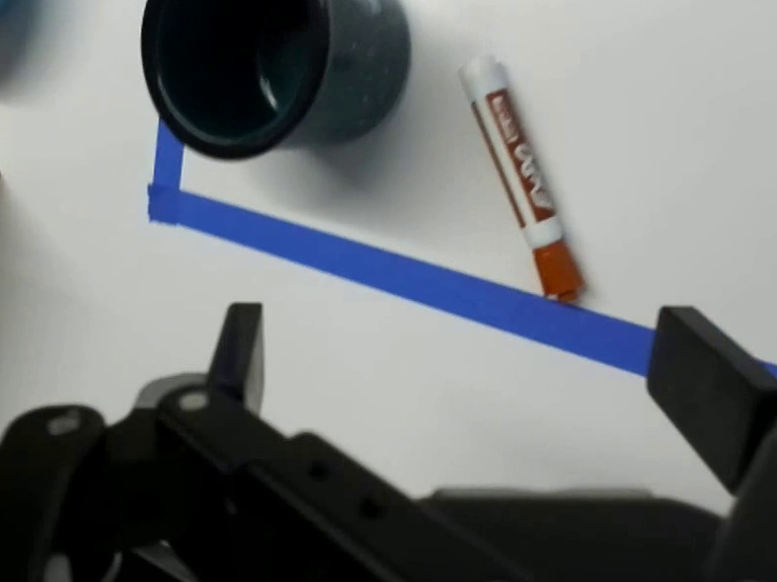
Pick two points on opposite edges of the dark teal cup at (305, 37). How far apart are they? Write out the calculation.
Actual span: about 13.0 cm
Endpoints: (141, 37), (409, 37)
Apparent span = 409 - 141 = 268 px
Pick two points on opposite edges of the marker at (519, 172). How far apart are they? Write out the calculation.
Actual span: about 12.5 cm
Endpoints: (476, 58), (570, 302)
Apparent span = sqrt((570 - 476)^2 + (302 - 58)^2) = 261 px
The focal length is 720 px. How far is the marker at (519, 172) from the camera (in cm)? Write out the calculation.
Depth = focal length * actual span / apparent span = 720 * 12.5 / 261 = 34.5 cm
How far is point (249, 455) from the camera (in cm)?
9.5
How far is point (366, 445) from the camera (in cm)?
43.1
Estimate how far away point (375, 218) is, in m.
0.401
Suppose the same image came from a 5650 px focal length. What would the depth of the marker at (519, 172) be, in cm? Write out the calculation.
Depth = focal length * actual span / apparent span = 5650 * 12.5 / 261 = 270.6 cm
